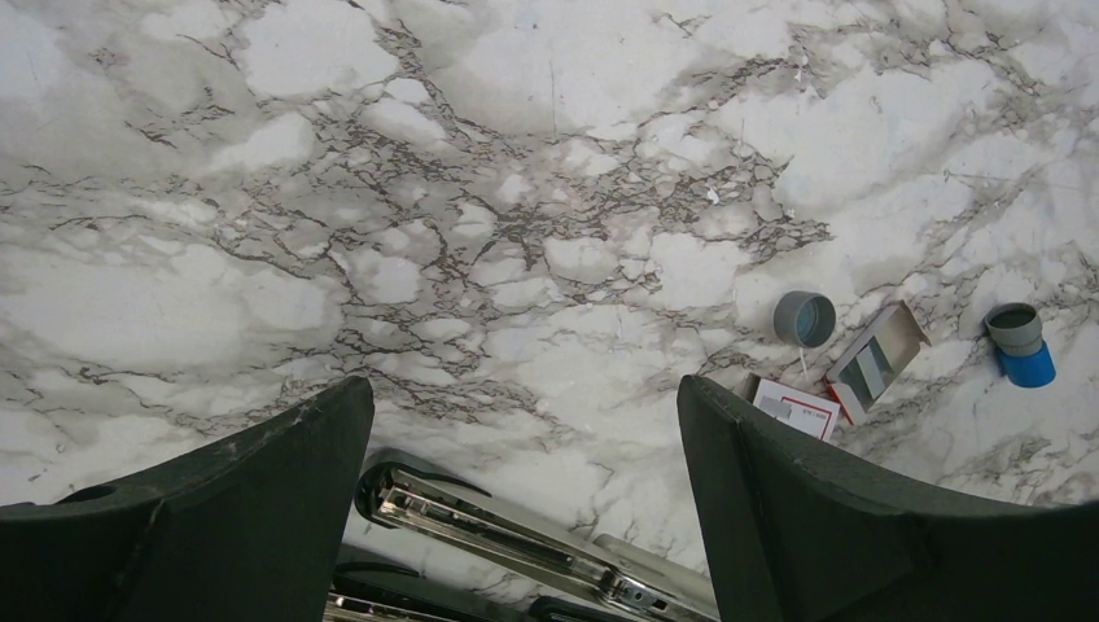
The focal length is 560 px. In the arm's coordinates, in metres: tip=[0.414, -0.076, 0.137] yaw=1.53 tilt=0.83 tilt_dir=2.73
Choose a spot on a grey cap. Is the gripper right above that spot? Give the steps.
Grey cap: at (1012, 323)
Where the gripper would land: (441, 331)
Gap right in the image ≈ 0.391 m
Gap up in the image ≈ -0.012 m
Image right, in the arm's axes = (cos(yaw), sin(yaw)) = (cos(1.53), sin(1.53)) = (0.041, 0.999)
Image up, in the arm's axes = (-sin(yaw), cos(yaw)) = (-0.999, 0.041)
Move = gap right * image right + gap up * image up = 0.391 * (0.041, 0.999) + (-0.012) * (-0.999, 0.041) = (0.028, 0.390) m
Target = tip + move = (0.414, -0.076) + (0.028, 0.390) = (0.442, 0.314) m
Distance to move = sqrt(0.028^2 + 0.390^2) = 0.391 m
Lined up (within 0.02 m)? 0.391 >= 0.02, so no
